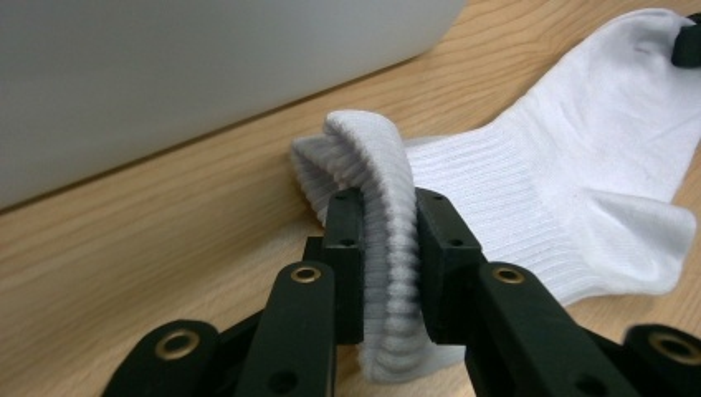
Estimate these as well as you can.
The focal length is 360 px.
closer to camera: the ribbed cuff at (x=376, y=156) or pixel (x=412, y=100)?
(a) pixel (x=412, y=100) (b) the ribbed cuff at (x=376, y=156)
b
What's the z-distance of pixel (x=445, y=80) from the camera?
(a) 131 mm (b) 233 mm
b
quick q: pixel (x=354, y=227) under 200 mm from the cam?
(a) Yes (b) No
a
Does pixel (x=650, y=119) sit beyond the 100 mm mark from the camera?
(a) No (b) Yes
b
